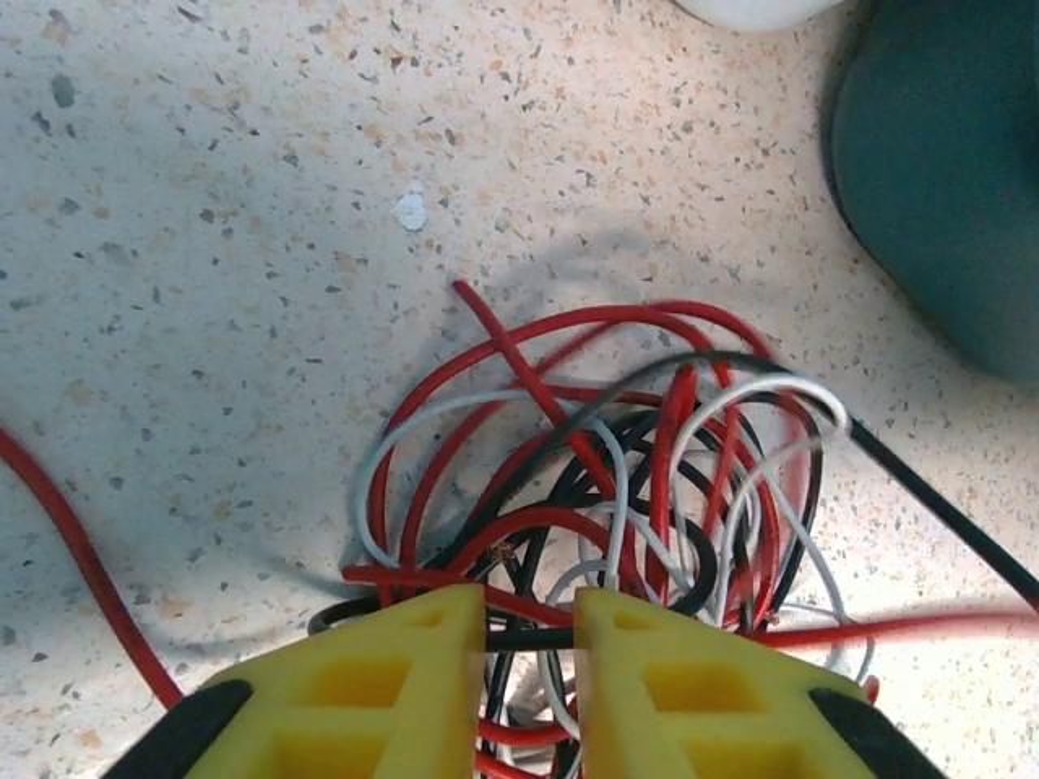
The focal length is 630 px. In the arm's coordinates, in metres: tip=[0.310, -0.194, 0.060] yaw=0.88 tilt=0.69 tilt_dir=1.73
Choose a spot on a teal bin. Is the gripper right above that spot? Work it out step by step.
Teal bin: pixel (935, 112)
Going straight down, the gripper lands at: (427, 557)
Error right in the image ≈ 0.116 m
Error up in the image ≈ 0.104 m
Image right, in the arm's axes = (cos(yaw), sin(yaw)) = (cos(0.88), sin(0.88)) = (0.637, 0.771)
Image up, in the arm's axes = (-sin(yaw), cos(yaw)) = (-0.771, 0.637)
Move = error right · image right + error up · image up = 0.116 · (0.637, 0.771) + 0.104 · (-0.771, 0.637) = (-0.006, 0.156) m
Target = tip + move = (0.310, -0.194) + (-0.006, 0.156) = (0.304, -0.038) m
Length of the move = √((-0.006)² + 0.156²) = 0.156 m
Lined up (within 0.02 m)? 0.156 ≥ 0.02, so no
